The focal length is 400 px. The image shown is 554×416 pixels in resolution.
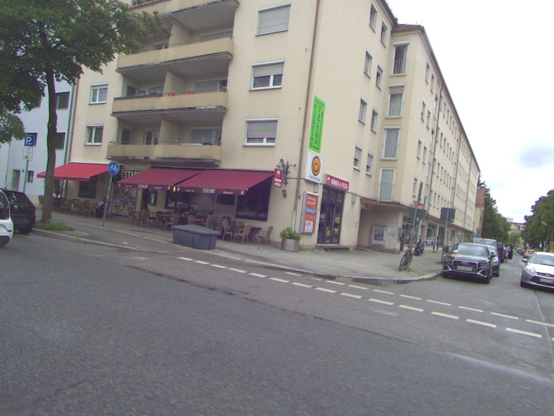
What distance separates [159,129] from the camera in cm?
2590

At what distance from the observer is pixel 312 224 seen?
19047mm

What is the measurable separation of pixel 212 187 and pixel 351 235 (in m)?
9.50

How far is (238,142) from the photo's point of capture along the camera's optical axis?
20616mm

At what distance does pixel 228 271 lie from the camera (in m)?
10.9

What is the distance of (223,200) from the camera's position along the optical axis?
68.2 feet

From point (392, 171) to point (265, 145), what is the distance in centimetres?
1056

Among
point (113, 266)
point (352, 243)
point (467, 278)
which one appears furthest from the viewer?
point (352, 243)

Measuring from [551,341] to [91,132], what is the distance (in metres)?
28.8

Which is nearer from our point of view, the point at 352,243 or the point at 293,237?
the point at 293,237

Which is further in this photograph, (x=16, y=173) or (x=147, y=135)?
(x=16, y=173)

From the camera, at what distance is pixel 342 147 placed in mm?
21535

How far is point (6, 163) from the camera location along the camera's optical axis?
3439 cm

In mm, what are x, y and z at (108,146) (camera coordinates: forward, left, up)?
(26376, 10953, 3861)

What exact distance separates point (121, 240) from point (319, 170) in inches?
367

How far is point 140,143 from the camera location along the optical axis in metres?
26.8

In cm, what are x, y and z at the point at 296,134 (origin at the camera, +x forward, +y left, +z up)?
(1880, -92, 333)

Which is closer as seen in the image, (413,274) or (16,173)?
(413,274)

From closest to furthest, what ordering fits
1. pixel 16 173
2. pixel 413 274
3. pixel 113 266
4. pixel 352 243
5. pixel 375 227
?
pixel 113 266, pixel 413 274, pixel 352 243, pixel 375 227, pixel 16 173

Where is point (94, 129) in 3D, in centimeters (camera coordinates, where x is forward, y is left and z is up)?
(2770, 1241, 513)

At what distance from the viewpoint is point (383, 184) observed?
26.6 meters

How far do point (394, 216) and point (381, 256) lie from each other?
4.68 metres

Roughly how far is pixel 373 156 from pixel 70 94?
22.0 m
